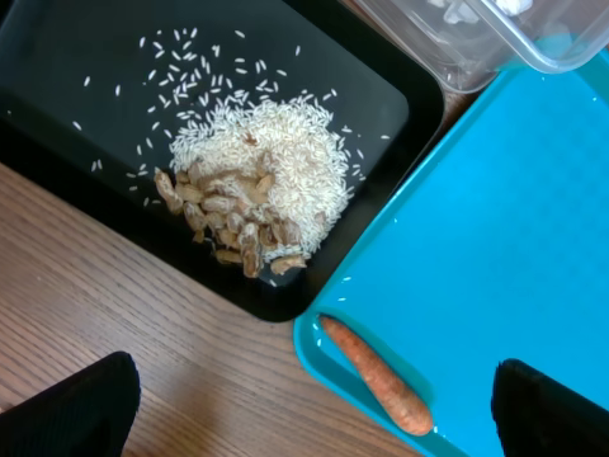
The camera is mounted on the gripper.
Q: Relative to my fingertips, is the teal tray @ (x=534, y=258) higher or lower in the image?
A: In the image, the teal tray @ (x=534, y=258) appears higher than the fingertips.
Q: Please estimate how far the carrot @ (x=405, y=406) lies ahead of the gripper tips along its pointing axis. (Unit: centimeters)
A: 14.6 cm.
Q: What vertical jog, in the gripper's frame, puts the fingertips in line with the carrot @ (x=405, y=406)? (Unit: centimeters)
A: In the gripper frame, the vertical correction needed to align with the carrot @ (x=405, y=406) is 18.1 cm down.
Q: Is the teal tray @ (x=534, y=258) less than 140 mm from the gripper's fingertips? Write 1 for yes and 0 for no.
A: 0
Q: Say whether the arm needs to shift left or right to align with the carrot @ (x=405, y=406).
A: Should be right.
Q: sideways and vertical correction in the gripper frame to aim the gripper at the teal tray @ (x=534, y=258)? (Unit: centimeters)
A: To line the gripper up with the teal tray @ (x=534, y=258) in its own frame, it should move 16.7 cm to the right and 8.6 cm down.
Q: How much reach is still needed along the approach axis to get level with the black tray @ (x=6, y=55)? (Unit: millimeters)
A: Approx. 211 mm.
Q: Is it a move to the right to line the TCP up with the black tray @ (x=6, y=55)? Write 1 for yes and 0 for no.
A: 0
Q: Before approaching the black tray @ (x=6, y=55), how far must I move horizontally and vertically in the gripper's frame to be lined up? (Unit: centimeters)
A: Shift 19.7 cm to the left and 5.7 cm up.
